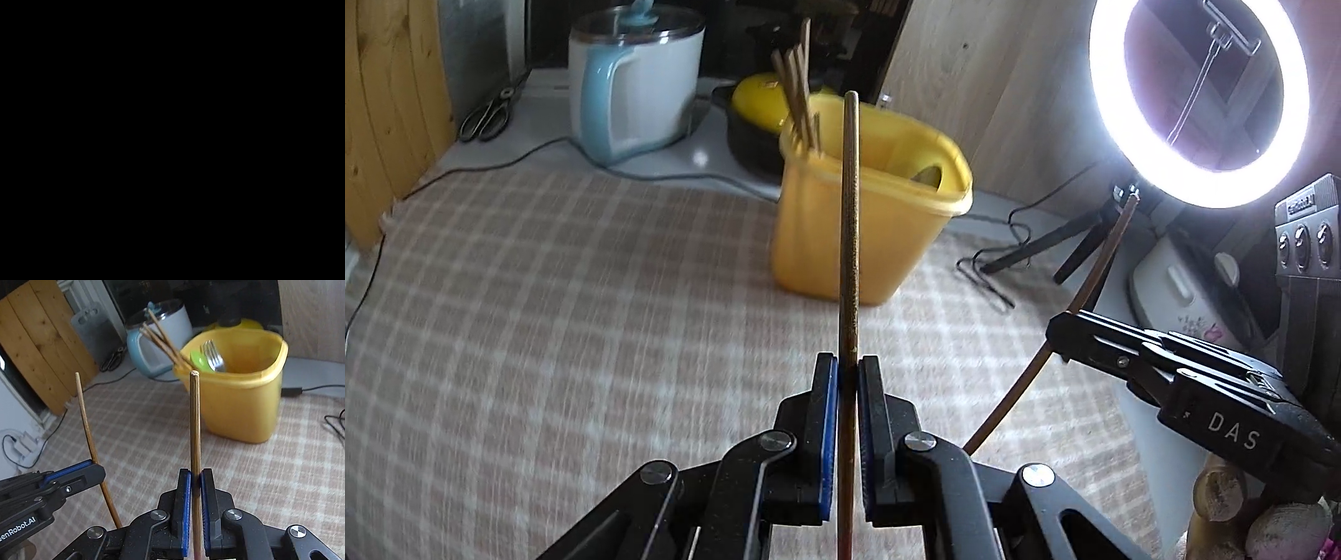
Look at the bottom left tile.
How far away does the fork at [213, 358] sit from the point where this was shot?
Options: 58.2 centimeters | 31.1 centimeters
31.1 centimeters

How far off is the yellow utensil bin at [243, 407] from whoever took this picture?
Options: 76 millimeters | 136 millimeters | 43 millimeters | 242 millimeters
242 millimeters

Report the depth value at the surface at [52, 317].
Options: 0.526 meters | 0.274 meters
0.526 meters

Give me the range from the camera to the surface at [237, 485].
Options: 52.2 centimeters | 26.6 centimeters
26.6 centimeters

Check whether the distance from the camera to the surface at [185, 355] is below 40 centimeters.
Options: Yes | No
Yes

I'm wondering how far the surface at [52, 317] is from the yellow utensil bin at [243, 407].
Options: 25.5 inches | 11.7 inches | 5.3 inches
25.5 inches

